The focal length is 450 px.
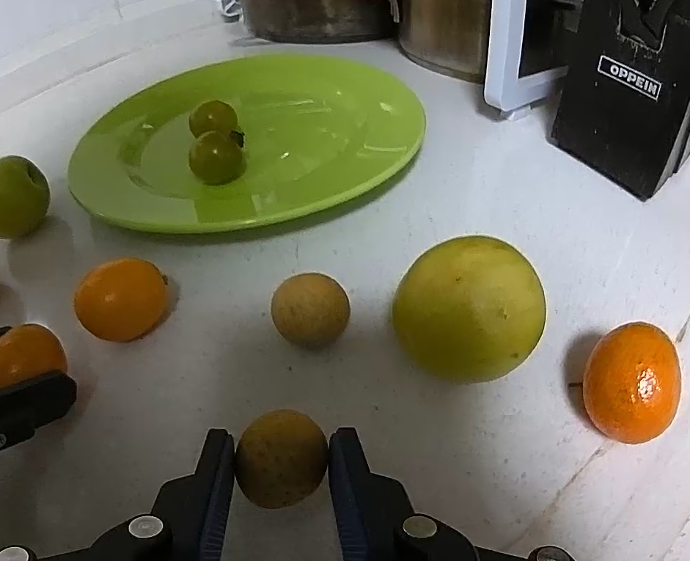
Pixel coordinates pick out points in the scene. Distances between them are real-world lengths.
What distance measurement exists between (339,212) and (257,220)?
4.8 cm

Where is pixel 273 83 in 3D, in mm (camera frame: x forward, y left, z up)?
(318, 50, 151)

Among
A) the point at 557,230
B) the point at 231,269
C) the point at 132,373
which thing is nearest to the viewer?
the point at 132,373

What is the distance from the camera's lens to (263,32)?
0.425 meters

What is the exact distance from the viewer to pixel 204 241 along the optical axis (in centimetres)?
20.6

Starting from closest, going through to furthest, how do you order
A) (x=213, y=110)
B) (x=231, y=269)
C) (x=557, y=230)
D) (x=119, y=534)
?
(x=119, y=534) → (x=231, y=269) → (x=557, y=230) → (x=213, y=110)

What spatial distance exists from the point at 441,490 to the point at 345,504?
0.174ft

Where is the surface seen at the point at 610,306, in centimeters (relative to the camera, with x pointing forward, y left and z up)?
(18.0, -12.2, -0.9)

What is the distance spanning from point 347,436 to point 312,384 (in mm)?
50

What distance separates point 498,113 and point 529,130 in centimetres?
2.9

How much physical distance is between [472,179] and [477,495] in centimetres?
17.1

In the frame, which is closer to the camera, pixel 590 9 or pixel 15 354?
pixel 15 354

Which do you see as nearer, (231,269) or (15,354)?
(15,354)

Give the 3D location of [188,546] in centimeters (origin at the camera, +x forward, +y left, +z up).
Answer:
(6.4, 2.6, -4.6)

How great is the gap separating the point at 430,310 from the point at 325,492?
0.209 feet

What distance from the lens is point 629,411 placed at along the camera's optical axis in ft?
0.392

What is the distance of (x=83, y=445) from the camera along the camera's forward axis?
0.134 metres

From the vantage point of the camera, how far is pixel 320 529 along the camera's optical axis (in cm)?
12.0

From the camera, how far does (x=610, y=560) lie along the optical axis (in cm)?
10.8

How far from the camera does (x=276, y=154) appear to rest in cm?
25.1

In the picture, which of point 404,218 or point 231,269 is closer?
point 231,269

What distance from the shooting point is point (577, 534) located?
0.378ft

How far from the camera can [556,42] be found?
0.962ft
